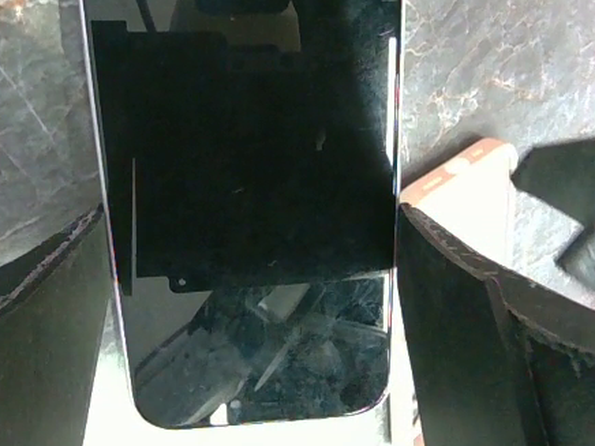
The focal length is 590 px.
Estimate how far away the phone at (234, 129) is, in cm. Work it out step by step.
Real size ≈ 6.9 cm
Opposite edges: (96, 131), (395, 128)
Apparent size = √((395 − 96)² + (131 − 128)²) = 299 px
Distance = focal length × real size / apparent size = 590 × 6.9 / 299 = 13.6 cm
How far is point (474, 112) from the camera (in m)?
0.24
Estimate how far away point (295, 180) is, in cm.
14.0
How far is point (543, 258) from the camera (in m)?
0.33
